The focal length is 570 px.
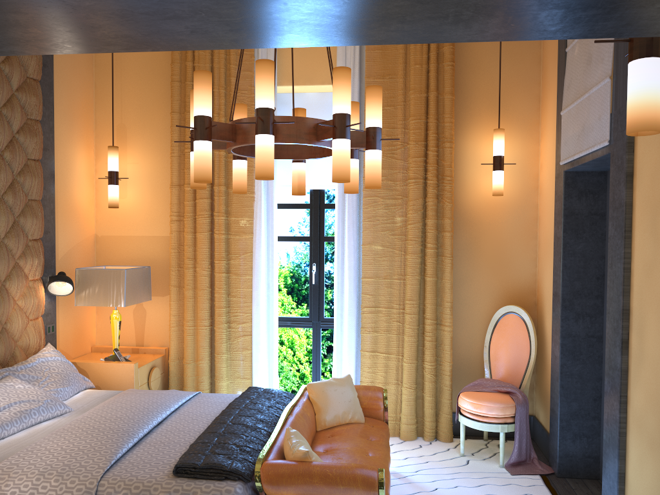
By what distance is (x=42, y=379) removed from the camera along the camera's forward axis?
390cm

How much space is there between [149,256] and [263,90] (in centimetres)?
301

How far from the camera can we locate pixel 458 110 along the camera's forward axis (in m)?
4.82

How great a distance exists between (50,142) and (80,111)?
631 mm

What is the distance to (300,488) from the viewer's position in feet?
8.74

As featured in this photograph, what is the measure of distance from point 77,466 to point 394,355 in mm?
2688

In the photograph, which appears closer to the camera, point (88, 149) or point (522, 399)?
point (522, 399)

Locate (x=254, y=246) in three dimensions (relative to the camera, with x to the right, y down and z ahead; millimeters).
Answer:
(-649, -111, 4894)

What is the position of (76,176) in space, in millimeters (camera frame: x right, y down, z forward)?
(-2170, -707, 4889)

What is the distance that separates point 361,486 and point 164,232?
10.7 feet

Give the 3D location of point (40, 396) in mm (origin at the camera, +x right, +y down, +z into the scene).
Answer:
(-1803, 854, 3557)

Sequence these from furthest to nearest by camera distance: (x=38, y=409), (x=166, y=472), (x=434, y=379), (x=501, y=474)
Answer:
(x=434, y=379) > (x=501, y=474) > (x=38, y=409) > (x=166, y=472)

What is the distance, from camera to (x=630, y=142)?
9.51 feet

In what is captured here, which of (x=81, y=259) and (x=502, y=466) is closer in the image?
(x=502, y=466)

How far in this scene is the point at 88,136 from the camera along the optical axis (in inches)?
200

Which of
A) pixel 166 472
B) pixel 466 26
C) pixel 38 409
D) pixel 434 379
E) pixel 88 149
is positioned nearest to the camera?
pixel 466 26

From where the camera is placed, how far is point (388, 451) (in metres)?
3.56

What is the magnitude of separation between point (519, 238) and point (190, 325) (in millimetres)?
2889

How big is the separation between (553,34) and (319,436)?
307cm

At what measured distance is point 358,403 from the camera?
157 inches

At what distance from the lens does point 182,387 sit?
5020 mm

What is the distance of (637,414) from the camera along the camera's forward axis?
9.29 feet

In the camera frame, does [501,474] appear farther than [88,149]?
No
